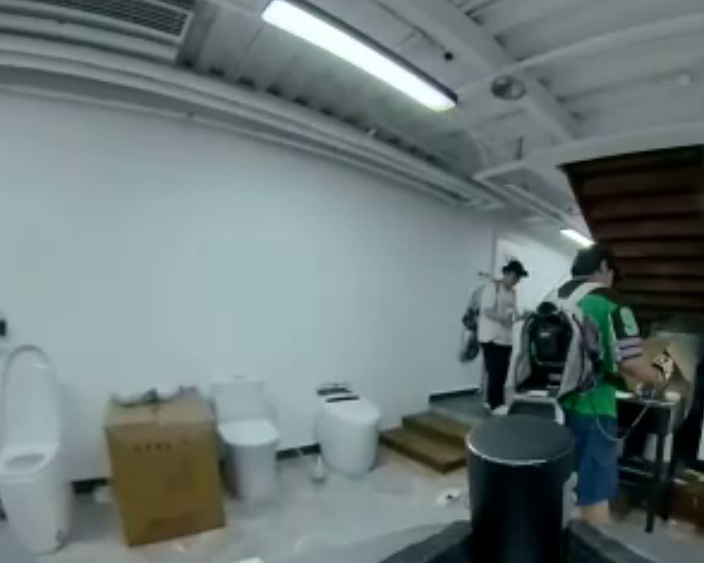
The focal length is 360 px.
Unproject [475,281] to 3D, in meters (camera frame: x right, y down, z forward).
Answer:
(1.462, -0.026, 4.289)

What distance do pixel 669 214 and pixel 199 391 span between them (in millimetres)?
4217

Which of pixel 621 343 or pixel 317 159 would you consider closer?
pixel 621 343

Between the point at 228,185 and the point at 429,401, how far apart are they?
2.830 metres

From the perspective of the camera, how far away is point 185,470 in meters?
1.880

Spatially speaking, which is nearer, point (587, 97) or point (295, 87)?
point (587, 97)

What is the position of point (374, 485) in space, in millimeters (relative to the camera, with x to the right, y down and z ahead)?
(76, 1464, 2472)

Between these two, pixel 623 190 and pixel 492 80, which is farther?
pixel 623 190

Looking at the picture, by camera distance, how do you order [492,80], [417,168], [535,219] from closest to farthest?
1. [492,80]
2. [417,168]
3. [535,219]

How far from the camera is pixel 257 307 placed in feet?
10.005

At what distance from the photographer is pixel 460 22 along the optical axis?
1.807 m

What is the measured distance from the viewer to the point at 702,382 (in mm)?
1731

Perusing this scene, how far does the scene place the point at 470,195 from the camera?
364.5 centimetres

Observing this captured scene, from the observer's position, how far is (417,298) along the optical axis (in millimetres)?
3843

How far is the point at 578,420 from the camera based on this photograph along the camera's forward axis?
1220 millimetres

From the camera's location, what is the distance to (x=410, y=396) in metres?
3.731

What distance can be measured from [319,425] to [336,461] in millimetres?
349

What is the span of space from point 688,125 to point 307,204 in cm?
296.3

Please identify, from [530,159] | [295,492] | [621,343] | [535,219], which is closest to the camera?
[621,343]

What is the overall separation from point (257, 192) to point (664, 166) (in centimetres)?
336.4

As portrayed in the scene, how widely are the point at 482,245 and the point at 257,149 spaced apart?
274.6cm

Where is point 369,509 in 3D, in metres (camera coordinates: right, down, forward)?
(0.018, 1.447, 2.146)

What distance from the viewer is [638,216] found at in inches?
109.29
